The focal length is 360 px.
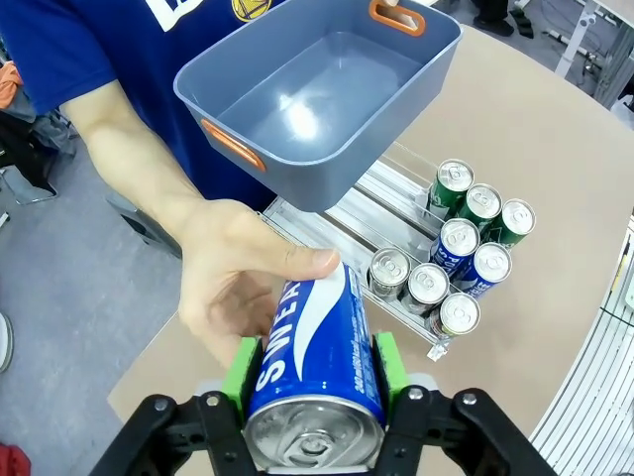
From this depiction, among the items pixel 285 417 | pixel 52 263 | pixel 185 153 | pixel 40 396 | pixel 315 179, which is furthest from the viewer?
pixel 52 263

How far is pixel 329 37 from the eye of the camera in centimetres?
42.9

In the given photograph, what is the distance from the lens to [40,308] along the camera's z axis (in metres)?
1.551

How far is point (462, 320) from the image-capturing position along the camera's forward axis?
408 mm

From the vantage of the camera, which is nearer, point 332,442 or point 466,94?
point 332,442

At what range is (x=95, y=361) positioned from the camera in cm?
142.4

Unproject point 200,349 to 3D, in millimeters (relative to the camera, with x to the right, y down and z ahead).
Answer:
(-196, 181, 554)

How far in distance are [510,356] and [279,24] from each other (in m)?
0.574

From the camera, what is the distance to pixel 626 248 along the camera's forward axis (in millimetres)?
650

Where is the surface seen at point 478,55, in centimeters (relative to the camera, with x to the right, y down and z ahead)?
(38.6, -44.6, 72.1)

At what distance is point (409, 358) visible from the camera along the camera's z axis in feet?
1.688

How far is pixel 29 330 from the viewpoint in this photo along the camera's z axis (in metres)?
1.508

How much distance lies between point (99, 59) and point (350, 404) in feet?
1.428

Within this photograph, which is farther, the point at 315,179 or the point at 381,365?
the point at 315,179

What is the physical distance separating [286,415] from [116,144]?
33.9cm

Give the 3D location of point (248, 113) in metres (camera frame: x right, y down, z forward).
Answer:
(-0.082, -0.146, 0.391)

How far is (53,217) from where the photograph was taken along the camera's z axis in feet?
5.788

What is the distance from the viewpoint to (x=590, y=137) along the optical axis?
2.012ft

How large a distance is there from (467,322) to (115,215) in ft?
6.047

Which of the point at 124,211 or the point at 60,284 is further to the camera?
the point at 60,284

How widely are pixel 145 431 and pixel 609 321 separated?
34.81 inches

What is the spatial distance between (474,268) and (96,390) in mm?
1717

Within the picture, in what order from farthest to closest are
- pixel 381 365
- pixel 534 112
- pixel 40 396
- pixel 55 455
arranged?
pixel 40 396 → pixel 55 455 → pixel 534 112 → pixel 381 365
